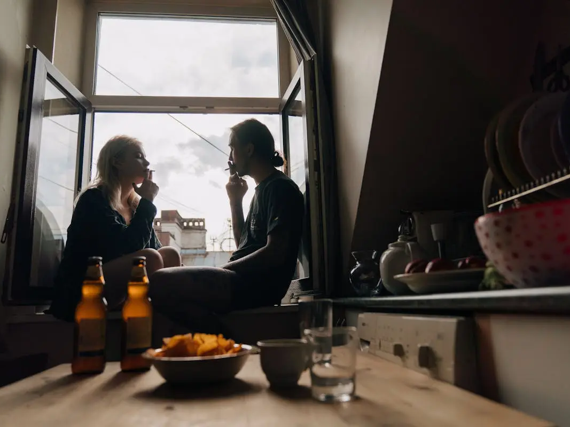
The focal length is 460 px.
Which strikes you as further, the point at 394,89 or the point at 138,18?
the point at 138,18

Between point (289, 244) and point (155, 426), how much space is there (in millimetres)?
1325

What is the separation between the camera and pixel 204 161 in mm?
2791

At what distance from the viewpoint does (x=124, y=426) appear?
1.74ft

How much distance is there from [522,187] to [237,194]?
1.62 meters

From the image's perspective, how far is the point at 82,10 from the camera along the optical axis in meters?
2.75

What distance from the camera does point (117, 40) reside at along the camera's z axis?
2.85 meters

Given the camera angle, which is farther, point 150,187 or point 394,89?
point 150,187

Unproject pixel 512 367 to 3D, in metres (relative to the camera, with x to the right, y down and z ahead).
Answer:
(0.33, 0.22, 0.67)

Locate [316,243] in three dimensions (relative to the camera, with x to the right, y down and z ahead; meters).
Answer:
(0.14, 0.13, 2.05)

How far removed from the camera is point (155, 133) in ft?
9.13

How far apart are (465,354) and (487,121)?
40.7 inches

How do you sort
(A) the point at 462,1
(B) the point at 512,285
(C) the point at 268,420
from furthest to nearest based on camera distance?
1. (A) the point at 462,1
2. (B) the point at 512,285
3. (C) the point at 268,420

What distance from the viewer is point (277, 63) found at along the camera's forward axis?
9.41ft

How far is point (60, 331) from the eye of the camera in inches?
77.7

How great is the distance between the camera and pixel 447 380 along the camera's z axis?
2.48 feet

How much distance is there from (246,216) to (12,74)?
126 centimetres

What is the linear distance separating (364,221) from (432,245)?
1.11ft

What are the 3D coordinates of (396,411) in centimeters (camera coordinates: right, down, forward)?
(13, 24, 55)

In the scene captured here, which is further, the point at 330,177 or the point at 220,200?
the point at 220,200

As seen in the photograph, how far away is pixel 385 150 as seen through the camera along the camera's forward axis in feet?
5.35

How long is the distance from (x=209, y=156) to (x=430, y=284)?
195cm

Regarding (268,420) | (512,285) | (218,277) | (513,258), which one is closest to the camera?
(268,420)
